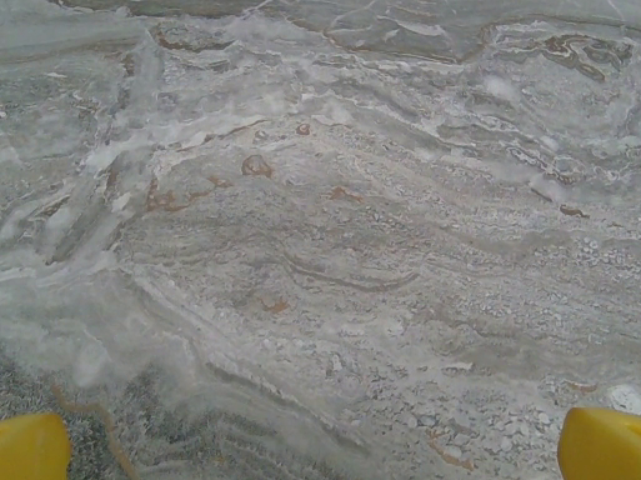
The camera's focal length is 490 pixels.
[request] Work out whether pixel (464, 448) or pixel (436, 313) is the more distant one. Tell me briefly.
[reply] Pixel (436, 313), it's more distant.
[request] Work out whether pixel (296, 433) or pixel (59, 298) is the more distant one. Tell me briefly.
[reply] Pixel (59, 298), it's more distant.
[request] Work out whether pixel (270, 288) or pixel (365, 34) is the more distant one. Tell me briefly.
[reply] Pixel (365, 34), it's more distant.
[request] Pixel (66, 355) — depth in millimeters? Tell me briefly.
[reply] That's 163 millimeters.
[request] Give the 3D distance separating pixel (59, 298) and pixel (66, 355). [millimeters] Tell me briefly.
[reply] About 25 millimeters.
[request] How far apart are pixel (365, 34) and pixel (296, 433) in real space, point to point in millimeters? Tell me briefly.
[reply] I'd say 240 millimeters.
